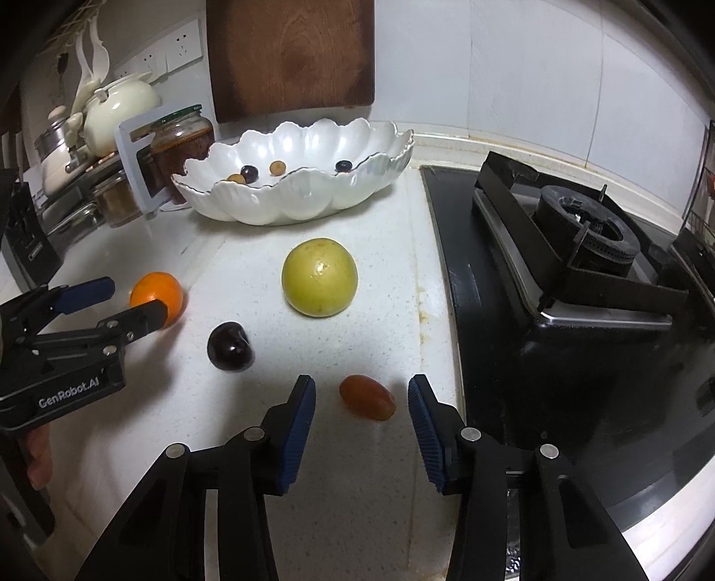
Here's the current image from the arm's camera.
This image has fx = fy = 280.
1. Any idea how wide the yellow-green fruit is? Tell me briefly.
The width of the yellow-green fruit is 1.8 in.
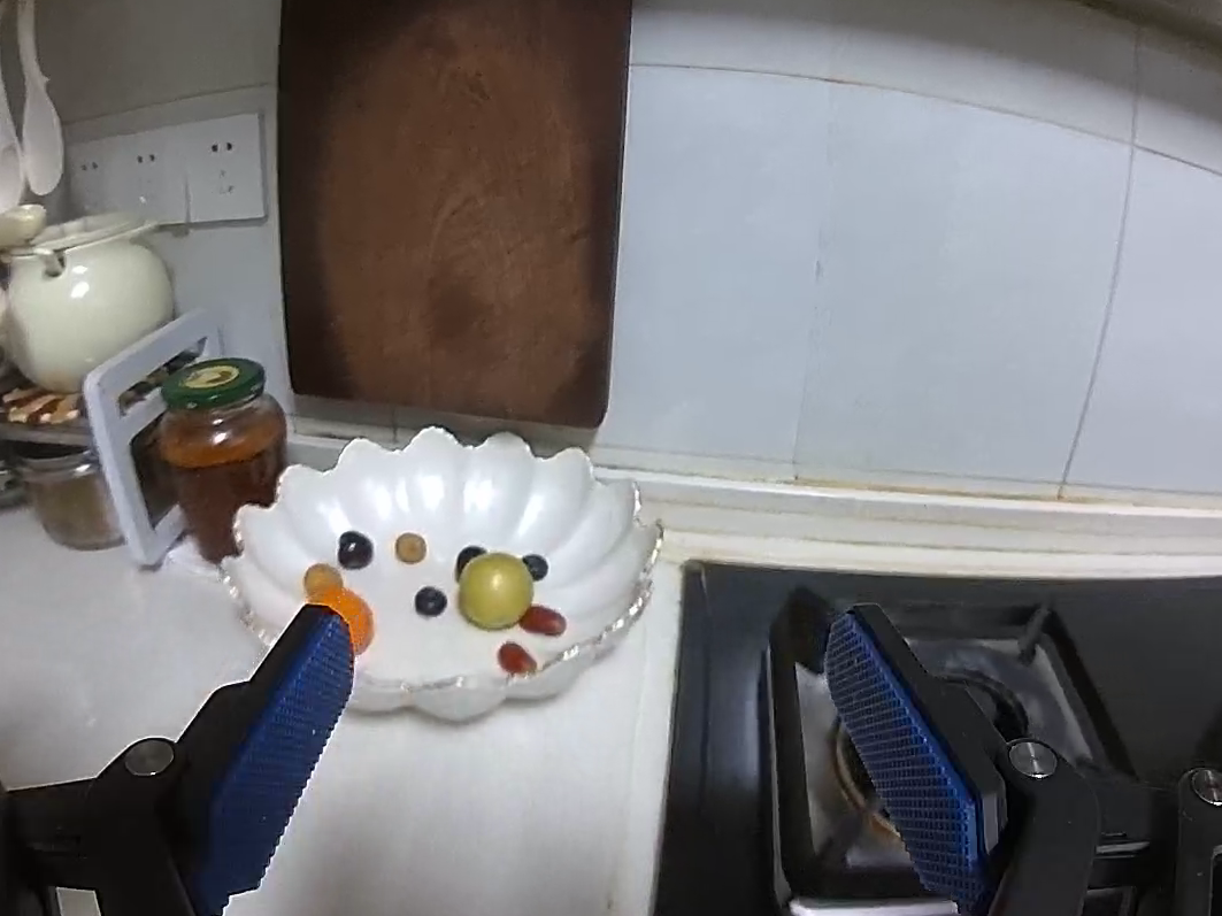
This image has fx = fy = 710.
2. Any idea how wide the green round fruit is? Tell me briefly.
The width of the green round fruit is 1.9 in.
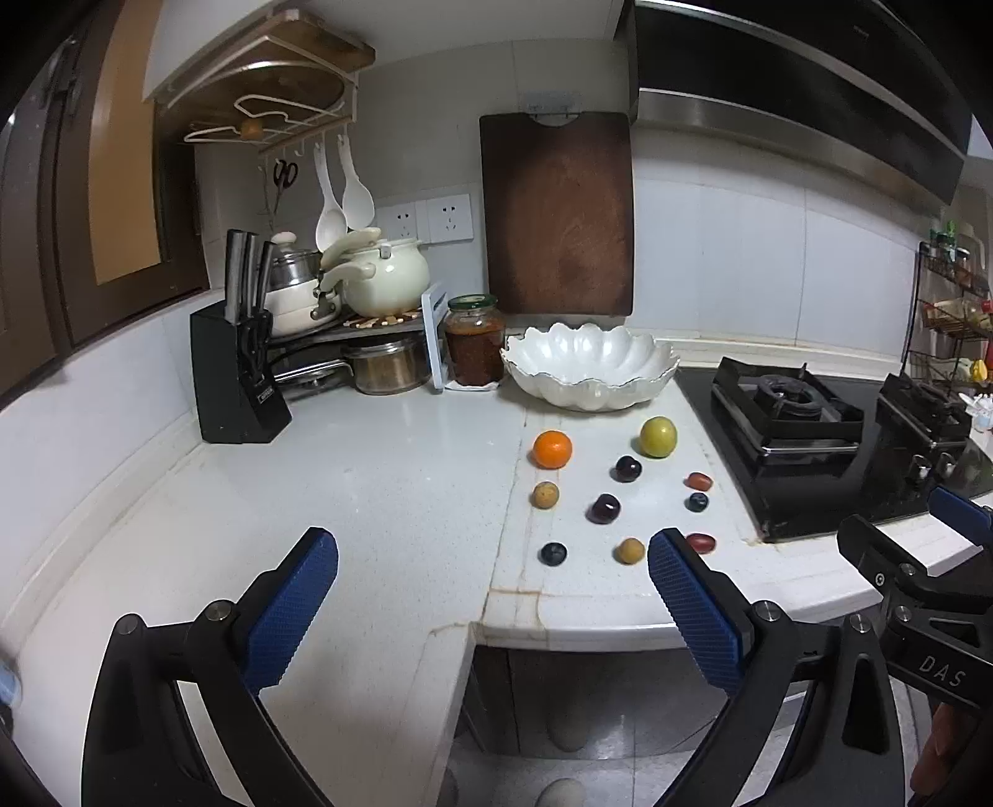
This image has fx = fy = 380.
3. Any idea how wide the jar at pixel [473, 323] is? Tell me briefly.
The width of the jar at pixel [473, 323] is 3.7 in.
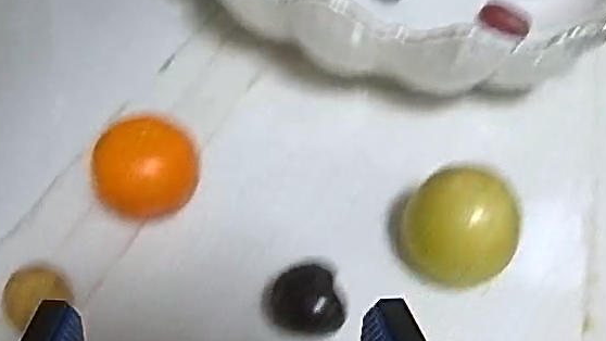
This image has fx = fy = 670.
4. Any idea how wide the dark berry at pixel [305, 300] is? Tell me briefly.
The width of the dark berry at pixel [305, 300] is 1.1 in.
